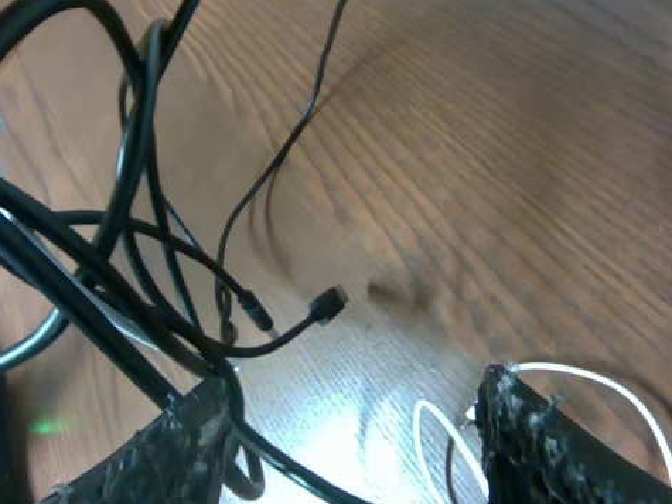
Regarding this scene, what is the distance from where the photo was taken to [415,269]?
29.1 centimetres

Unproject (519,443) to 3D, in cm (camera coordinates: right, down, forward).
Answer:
(2.9, 3.0, 7.2)

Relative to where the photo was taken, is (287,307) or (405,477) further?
(287,307)

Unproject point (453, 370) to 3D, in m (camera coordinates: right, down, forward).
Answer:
(0.067, 0.068, 0.262)

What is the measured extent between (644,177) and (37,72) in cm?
76.0

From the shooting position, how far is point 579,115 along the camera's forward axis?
26.7cm

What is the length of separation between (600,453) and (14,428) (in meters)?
0.55

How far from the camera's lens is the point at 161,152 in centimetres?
45.8

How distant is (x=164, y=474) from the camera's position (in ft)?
0.22

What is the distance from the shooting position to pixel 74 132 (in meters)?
0.56

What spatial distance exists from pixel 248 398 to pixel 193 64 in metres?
0.34

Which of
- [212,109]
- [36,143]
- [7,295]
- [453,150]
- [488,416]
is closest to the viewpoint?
[488,416]

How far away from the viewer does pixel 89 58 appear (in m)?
0.59

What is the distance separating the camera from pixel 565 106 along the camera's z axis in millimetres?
272

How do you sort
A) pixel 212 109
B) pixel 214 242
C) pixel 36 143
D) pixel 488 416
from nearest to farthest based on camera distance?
1. pixel 488 416
2. pixel 214 242
3. pixel 212 109
4. pixel 36 143

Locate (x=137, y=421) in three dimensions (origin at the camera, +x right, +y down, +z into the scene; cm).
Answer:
(-16.1, 13.8, 37.3)

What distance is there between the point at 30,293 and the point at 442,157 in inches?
18.50

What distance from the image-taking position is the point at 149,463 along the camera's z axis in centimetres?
6.3

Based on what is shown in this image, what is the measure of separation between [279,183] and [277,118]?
63 mm

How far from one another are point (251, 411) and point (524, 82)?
0.28m

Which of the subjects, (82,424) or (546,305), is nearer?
(546,305)

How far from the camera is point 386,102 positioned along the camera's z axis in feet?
1.11

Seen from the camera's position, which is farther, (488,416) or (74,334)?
(74,334)
